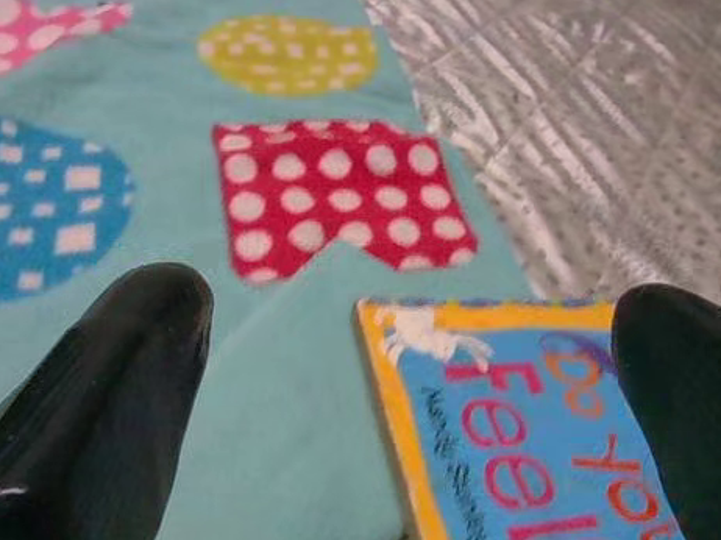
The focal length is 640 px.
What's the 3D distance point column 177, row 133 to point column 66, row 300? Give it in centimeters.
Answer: 13.0 centimeters
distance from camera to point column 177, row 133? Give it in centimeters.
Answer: 34.6 centimeters
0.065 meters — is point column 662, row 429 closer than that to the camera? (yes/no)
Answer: No
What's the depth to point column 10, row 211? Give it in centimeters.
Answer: 28.2 centimeters
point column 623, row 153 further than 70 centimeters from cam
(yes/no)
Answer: No
